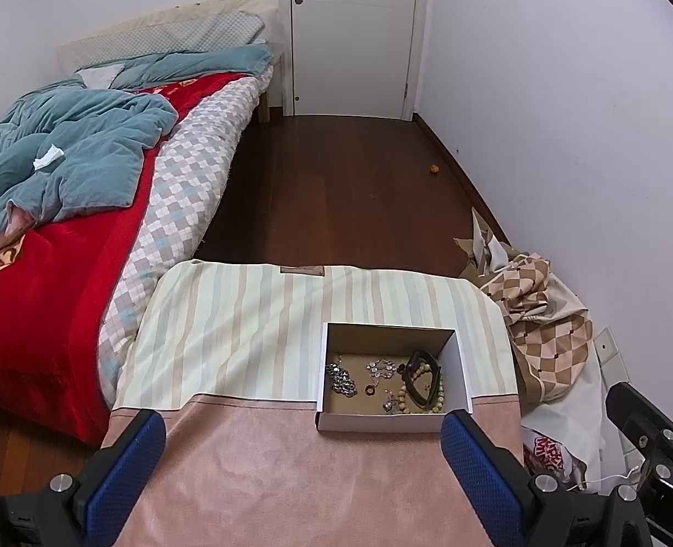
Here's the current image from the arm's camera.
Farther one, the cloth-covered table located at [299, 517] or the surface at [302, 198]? The surface at [302, 198]
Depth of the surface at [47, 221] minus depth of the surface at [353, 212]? Approx. -0.9 metres
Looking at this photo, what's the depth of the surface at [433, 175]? Approx. 1.8 metres
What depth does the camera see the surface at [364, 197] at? Approx. 1.5 metres
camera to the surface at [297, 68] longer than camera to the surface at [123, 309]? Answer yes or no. Yes
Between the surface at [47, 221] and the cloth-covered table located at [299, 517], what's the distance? Approx. 0.8 metres
